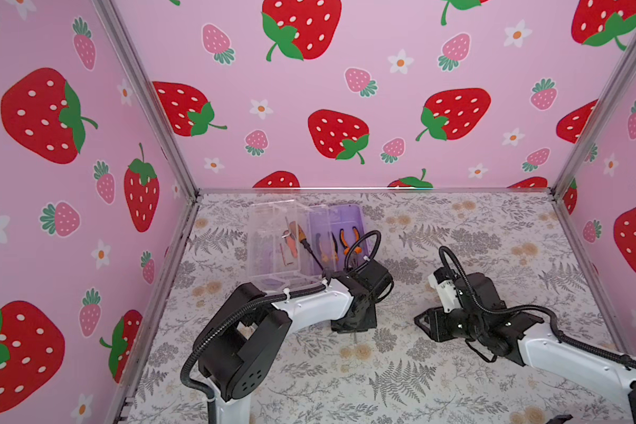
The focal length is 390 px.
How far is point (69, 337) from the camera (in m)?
0.732
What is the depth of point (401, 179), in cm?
123.9
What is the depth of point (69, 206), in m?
0.743
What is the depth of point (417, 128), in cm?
110.9
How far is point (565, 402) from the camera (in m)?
0.834
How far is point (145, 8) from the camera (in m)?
0.845
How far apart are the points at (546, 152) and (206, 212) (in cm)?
106.0
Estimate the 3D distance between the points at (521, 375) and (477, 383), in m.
0.104
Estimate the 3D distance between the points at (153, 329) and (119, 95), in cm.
57.5
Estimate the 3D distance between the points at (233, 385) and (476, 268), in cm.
75.2
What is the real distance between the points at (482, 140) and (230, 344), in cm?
92.0
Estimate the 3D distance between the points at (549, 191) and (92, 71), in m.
1.296
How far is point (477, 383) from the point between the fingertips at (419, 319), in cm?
18.9
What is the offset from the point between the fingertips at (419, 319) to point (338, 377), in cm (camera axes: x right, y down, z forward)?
-18.6, 12.9, -0.5
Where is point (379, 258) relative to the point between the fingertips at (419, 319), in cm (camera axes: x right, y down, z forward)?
-8.0, -12.3, 20.3
